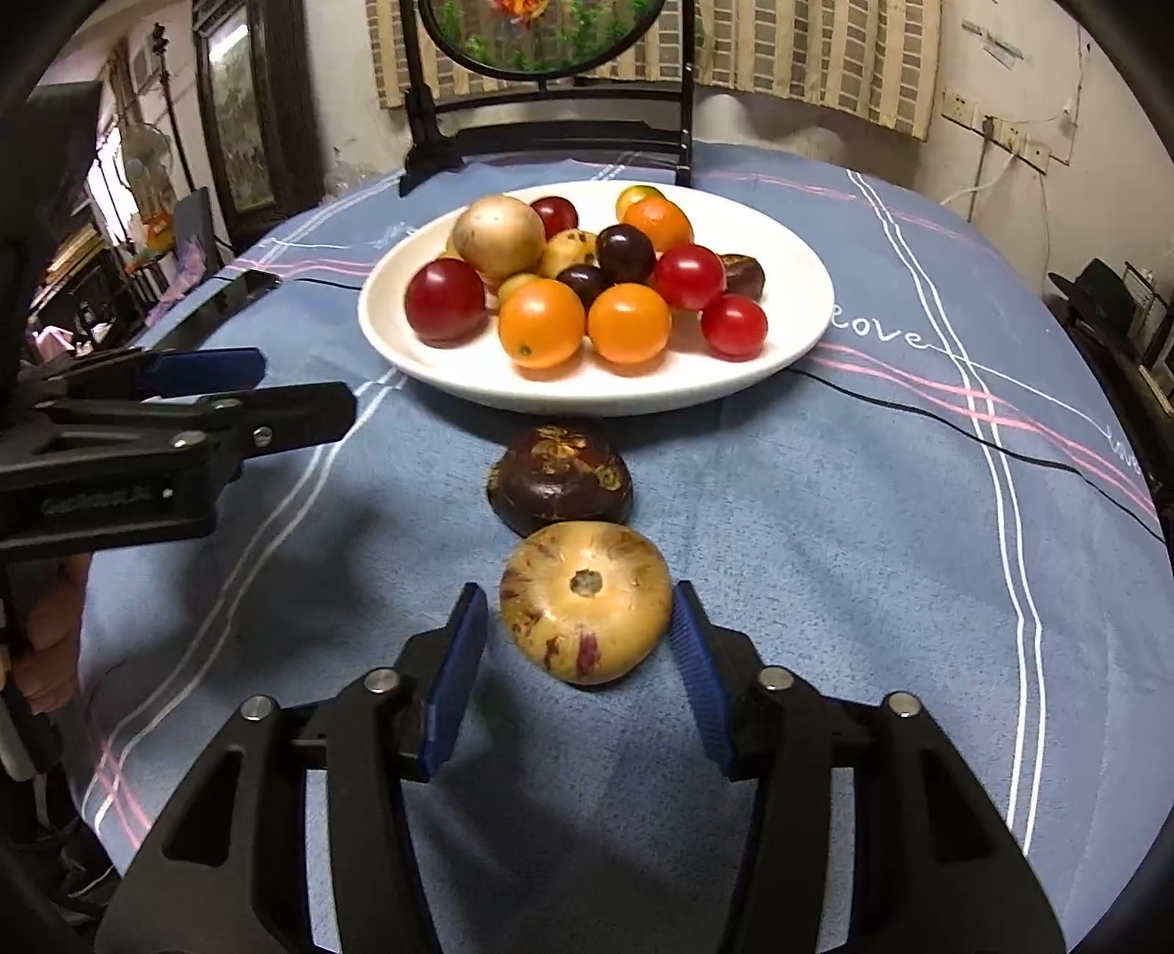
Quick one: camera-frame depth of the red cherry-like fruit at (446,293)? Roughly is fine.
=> 193 mm
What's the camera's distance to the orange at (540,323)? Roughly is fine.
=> 174 mm
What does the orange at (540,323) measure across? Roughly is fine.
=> 37 mm
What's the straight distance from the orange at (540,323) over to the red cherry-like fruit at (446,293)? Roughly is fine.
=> 56 mm
